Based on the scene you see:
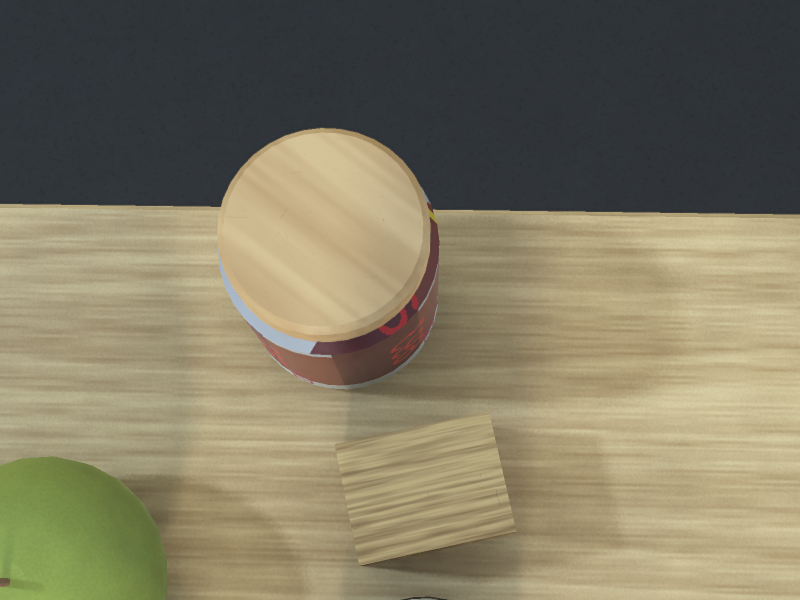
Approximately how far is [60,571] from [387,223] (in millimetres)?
135

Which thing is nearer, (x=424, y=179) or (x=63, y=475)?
(x=63, y=475)

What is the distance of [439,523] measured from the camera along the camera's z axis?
0.399m

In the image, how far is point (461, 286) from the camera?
0.458 metres

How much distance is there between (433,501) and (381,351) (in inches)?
1.93

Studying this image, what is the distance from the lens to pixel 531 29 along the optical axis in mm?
1122

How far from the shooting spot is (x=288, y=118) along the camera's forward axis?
111.1 centimetres

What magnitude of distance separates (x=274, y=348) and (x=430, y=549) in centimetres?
7.7

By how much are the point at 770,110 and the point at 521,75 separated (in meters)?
0.210

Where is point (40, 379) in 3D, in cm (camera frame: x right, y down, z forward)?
(-12.4, 2.7, 45.5)

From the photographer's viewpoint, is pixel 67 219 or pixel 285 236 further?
pixel 67 219

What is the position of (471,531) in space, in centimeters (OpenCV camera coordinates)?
(2.2, 7.0, 39.8)

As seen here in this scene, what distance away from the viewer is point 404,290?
36.0 cm

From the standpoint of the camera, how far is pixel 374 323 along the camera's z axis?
362mm

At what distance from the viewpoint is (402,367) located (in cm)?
44.5

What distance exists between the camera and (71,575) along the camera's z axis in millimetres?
375

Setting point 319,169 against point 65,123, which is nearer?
point 319,169

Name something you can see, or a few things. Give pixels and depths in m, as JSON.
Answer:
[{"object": "jar", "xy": [331, 256], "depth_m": 0.362}]
